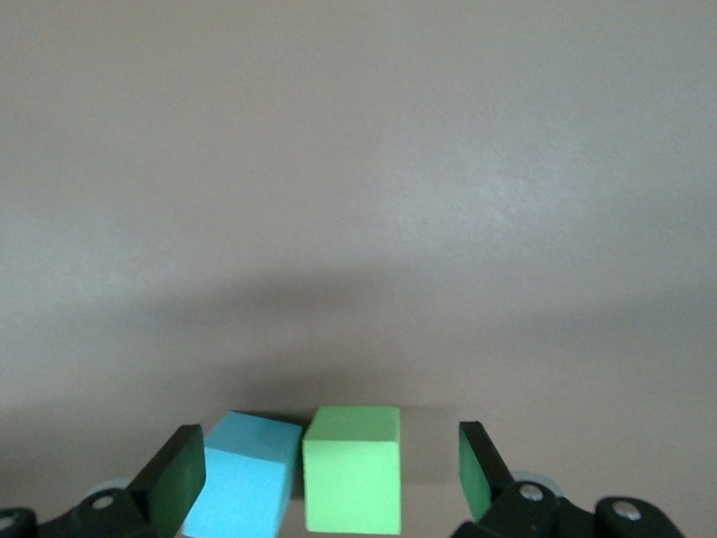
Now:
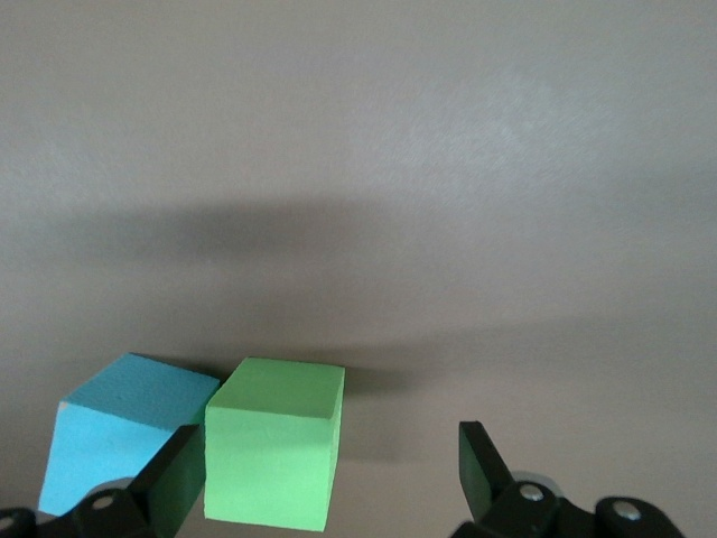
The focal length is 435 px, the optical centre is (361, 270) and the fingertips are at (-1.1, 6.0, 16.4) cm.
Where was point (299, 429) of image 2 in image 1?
[372, 452]
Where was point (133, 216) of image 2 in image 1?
[218, 294]
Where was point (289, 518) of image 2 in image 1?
[371, 525]
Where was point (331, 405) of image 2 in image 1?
[394, 432]
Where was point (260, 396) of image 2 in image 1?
[340, 431]
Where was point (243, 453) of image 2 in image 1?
[332, 476]
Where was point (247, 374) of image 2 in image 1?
[326, 417]
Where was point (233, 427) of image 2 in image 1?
[323, 455]
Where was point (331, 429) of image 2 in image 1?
[396, 450]
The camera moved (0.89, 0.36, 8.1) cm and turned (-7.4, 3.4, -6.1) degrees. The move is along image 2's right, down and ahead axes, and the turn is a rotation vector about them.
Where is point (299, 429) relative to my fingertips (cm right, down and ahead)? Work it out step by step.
Match in image 1: (372, 452)
Lens distortion: small
With the camera's turn undone = (372, 452) rotated by (7.4, -3.4, 6.1) degrees = (331, 388)
Shift in y = 388 - 429 = -41 px
Pixels from centre = 388 - 270 = 118 px
Depth = (focal length · move down - pixels from centre · move ahead) / shift = (435 · 0.36 - 118 · 8.1) / (-41) = (156.6 - 955.8) / (-41) = -799.2 / (-41) = 19.5 cm
Right of the camera = (x - centre x) · depth / focal length = (299 - 361) · 19.5 / 435 = -2.8 cm
Down from the camera = (y - centre y) · depth / focal length = (429 - 270) · 19.5 / 435 = 7.1 cm
From the fingertips = (right, down, depth) - fingertips = (-2.8, 7.1, 19.5) - (-1.1, 6.0, 16.4) = (-1.7, 1.1, 3.1) cm
Would closing now pinch that exact spot? no
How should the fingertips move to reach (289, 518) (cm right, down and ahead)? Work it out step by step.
Match in image 1: (371, 525)
Lens distortion: small
With the camera's turn undone = (371, 525) rotated by (7.4, -3.4, 6.1) degrees = (323, 453)
Shift in y = 453 - 518 = -65 px
Pixels from centre = 453 - 270 = 183 px
Depth = (focal length · move down - pixels from centre · move ahead) / shift = (435 · 0.36 - 183 · 8.1) / (-65) = (156.6 - 1482.3) / (-65) = -1325.7 / (-65) = 20.4 cm
Right of the camera = (x - centre x) · depth / focal length = (289 - 361) · 20.4 / 435 = -3.4 cm
Down from the camera = (y - centre y) · depth / focal length = (518 - 270) · 20.4 / 435 = 11.6 cm
From the fingertips = (right, down, depth) - fingertips = (-3.4, 11.6, 20.4) - (-1.1, 6.0, 16.4) = (-2.3, 5.6, 4.0) cm
Would closing now pinch that exact spot? no
